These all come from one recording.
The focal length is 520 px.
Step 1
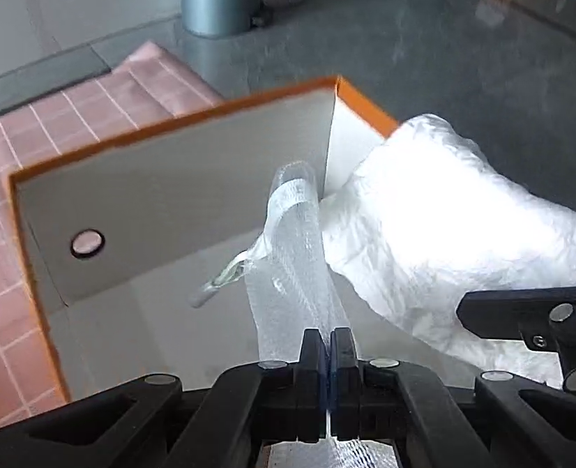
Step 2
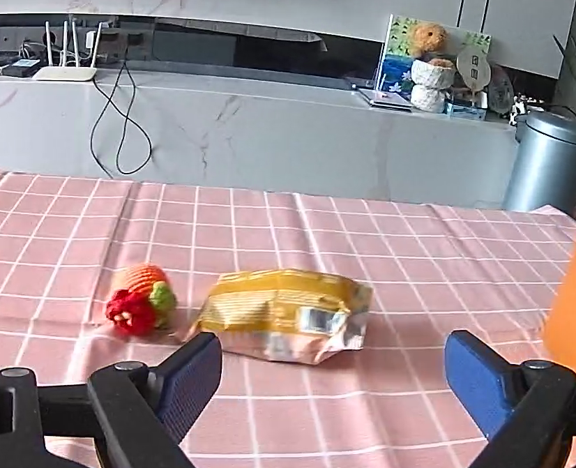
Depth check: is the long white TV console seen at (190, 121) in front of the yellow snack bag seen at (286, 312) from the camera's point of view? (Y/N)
N
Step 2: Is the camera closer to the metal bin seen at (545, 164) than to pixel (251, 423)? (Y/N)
N
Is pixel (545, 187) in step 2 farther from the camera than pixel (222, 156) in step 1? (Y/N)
Y
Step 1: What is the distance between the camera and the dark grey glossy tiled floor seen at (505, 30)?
1667 mm
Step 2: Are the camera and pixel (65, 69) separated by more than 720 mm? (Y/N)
Y
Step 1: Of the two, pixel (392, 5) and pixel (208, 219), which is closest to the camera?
pixel (208, 219)
